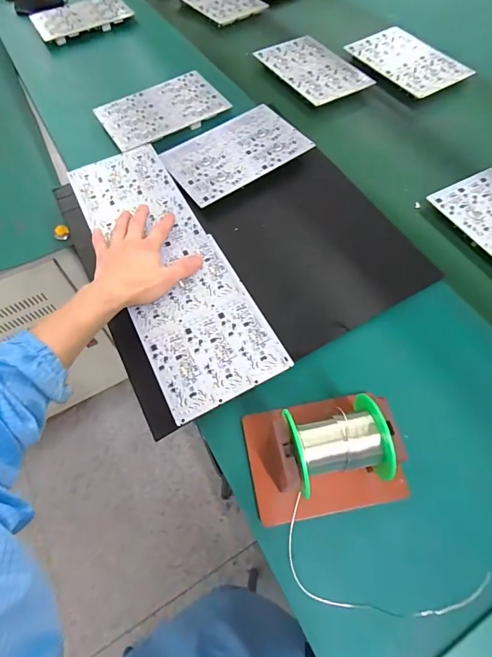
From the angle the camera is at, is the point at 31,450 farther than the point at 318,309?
Yes

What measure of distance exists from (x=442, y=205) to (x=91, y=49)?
0.780 metres

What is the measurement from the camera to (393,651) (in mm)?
317

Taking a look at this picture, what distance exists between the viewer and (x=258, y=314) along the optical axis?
42.7 centimetres

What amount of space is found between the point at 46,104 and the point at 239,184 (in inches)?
18.65

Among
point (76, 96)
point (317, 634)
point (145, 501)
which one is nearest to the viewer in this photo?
point (317, 634)

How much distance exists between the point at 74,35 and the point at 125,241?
0.637 meters

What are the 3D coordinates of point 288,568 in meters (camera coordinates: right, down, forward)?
(0.036, 0.206, 0.338)

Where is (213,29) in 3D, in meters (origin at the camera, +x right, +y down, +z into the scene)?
(-0.071, -0.644, 0.739)

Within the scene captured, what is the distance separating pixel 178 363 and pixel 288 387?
0.121 metres

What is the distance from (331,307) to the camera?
0.456m

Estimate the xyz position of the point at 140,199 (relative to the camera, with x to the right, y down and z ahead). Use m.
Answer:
(-0.151, -0.186, 0.508)

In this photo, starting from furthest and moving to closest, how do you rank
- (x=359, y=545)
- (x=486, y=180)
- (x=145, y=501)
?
(x=145, y=501)
(x=486, y=180)
(x=359, y=545)

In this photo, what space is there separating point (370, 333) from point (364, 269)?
0.304ft

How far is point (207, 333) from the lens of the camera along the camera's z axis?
417 millimetres

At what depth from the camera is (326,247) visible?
0.493m

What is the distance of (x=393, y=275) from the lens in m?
0.464

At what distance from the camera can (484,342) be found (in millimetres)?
413

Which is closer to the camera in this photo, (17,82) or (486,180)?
(486,180)

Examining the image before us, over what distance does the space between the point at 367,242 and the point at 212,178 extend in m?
0.241

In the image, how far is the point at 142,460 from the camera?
1.064 meters

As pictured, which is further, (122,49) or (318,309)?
(122,49)

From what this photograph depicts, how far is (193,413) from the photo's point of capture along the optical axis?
0.378 meters
